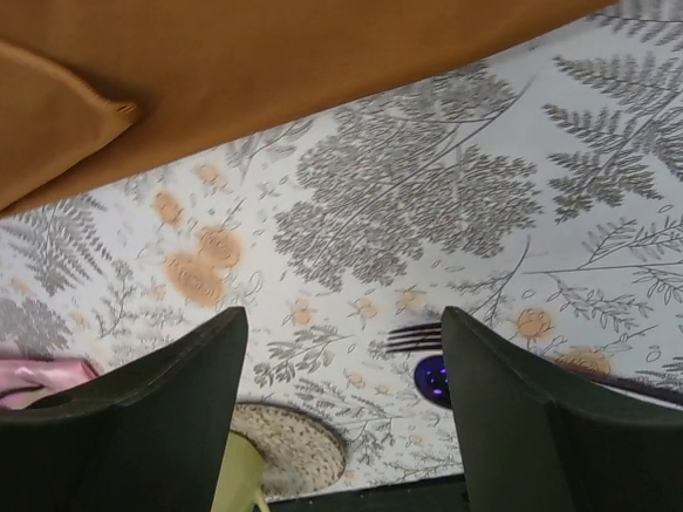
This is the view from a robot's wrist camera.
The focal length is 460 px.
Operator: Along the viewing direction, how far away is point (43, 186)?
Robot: 11.5 inches
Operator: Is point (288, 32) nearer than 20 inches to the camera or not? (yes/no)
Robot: Yes
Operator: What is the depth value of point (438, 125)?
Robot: 7.9 inches
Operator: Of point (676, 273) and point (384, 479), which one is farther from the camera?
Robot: Point (384, 479)
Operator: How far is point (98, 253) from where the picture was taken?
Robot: 13.1 inches
